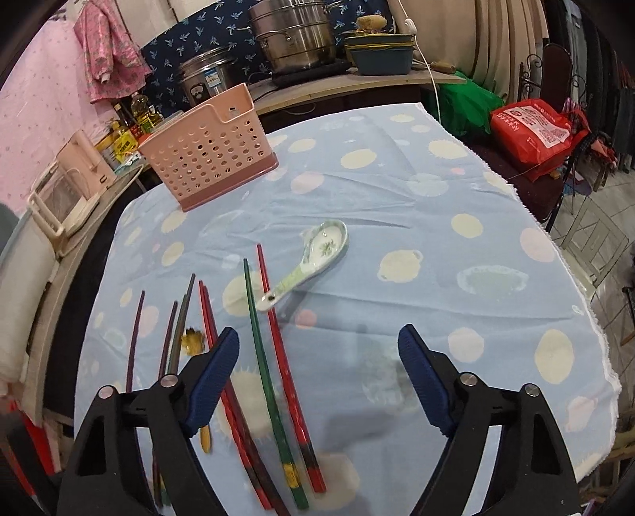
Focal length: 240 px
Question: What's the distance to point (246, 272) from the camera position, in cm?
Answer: 24.5

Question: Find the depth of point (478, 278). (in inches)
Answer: 7.0

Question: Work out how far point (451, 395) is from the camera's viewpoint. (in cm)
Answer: 6.3

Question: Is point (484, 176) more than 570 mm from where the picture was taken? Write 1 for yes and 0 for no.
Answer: 0

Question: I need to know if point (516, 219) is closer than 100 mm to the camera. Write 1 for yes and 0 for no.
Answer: 0

